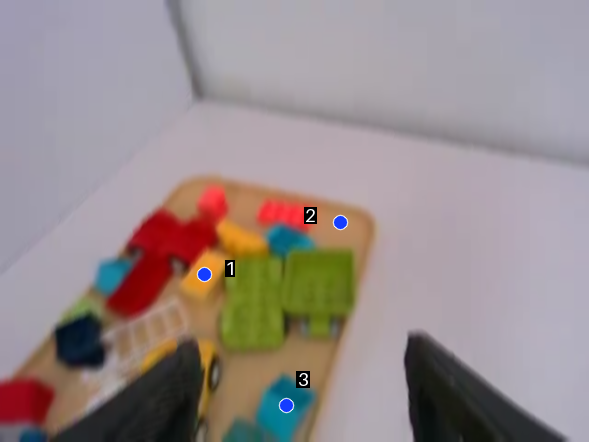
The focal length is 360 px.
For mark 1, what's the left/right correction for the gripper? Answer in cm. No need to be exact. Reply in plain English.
Looks like 10 cm to the left.
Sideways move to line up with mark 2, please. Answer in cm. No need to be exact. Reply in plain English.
I'd say 5 cm to the right.
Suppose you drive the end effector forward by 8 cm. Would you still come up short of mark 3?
yes
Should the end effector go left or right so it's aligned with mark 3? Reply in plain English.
Looks like left.
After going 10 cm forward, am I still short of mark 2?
yes
